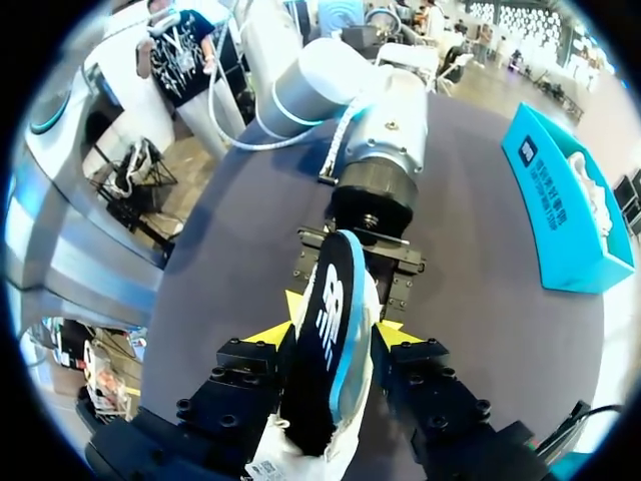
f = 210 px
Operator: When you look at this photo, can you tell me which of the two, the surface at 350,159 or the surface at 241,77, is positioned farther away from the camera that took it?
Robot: The surface at 241,77.
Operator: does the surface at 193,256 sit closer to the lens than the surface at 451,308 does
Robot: Nope.
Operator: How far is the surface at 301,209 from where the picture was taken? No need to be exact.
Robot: ~309 mm.
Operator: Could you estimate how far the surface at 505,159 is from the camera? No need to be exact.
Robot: ~337 mm.
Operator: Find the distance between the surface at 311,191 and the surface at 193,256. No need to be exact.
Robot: ~224 mm.
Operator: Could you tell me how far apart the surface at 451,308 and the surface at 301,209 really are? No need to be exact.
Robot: ~249 mm.
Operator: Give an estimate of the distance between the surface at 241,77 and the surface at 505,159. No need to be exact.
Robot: ~3061 mm.
